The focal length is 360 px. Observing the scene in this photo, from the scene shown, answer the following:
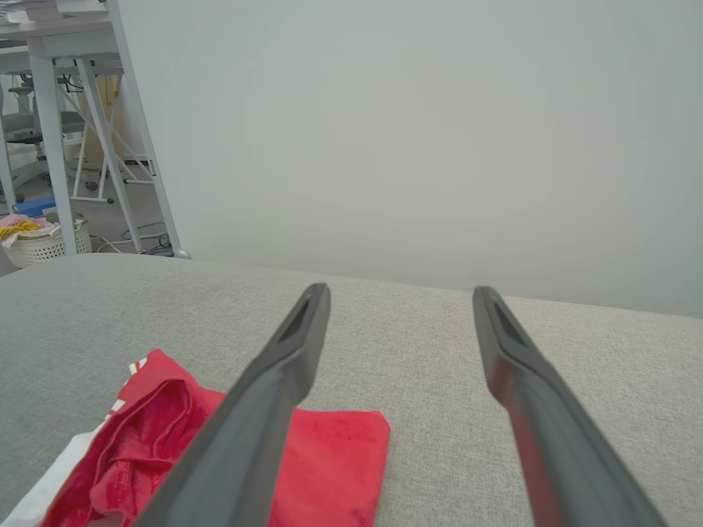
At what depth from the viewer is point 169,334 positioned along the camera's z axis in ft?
1.275

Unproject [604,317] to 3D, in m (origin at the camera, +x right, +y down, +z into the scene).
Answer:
(0.302, 0.065, 0.399)

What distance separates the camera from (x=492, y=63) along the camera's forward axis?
51.4 cm

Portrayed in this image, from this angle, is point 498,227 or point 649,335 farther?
point 498,227

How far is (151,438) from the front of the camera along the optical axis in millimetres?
222

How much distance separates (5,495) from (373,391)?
260 millimetres

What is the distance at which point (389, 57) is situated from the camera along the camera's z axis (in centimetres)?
56.3

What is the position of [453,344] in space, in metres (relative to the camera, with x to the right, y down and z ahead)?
(0.101, 0.081, 0.350)

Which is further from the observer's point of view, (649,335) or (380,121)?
(380,121)

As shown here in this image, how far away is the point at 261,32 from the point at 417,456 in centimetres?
67.9

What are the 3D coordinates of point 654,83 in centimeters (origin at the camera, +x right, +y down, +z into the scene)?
(42.2, -25.3, 44.9)

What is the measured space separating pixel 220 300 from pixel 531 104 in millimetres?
522

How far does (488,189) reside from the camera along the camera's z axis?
59.9 cm

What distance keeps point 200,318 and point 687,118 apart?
27.43 inches

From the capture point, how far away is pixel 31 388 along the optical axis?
33.1cm

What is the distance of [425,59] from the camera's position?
546 millimetres

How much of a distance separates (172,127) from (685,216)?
0.967 m

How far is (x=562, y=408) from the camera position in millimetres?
63

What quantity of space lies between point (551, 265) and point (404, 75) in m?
0.415

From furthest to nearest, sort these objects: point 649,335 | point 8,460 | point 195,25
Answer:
point 195,25, point 649,335, point 8,460

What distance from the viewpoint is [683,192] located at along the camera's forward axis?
49.3 centimetres

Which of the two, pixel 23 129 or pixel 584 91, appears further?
pixel 23 129

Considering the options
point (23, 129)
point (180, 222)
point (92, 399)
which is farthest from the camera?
point (23, 129)
